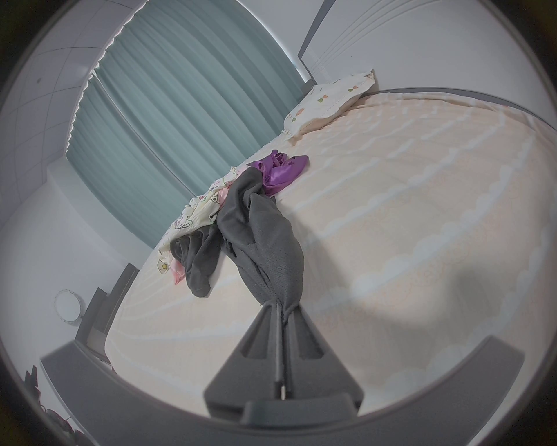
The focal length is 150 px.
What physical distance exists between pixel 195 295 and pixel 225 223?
0.138 m

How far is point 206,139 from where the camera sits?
4.407 ft

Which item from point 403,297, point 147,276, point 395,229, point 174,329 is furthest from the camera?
point 147,276

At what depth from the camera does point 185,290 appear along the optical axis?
0.277m

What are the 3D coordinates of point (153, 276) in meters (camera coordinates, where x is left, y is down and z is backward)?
(0.577, 0.242, -0.545)

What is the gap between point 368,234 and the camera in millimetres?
133

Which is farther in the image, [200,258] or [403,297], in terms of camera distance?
[200,258]

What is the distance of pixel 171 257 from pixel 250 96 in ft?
4.948

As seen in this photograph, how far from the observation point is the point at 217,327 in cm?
16.2

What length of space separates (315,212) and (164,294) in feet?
1.476

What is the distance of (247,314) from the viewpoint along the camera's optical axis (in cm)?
15.2

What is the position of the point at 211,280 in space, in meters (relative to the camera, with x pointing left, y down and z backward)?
(0.117, 0.100, -0.242)

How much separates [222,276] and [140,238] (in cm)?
302.2

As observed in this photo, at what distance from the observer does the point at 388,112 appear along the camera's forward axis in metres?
0.288

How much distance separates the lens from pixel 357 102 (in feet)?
1.486

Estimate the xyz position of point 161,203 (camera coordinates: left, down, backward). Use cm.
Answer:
(160.4, -27.9, -173.9)

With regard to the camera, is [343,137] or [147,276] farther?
[147,276]

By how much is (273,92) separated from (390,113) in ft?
4.322

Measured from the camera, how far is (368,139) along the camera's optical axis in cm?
25.4

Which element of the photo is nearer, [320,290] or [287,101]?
[320,290]

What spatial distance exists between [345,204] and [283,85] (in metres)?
1.575

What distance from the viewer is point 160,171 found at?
58.06 inches

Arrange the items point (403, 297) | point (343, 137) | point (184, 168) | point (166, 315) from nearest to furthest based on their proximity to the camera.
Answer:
point (403, 297), point (166, 315), point (343, 137), point (184, 168)
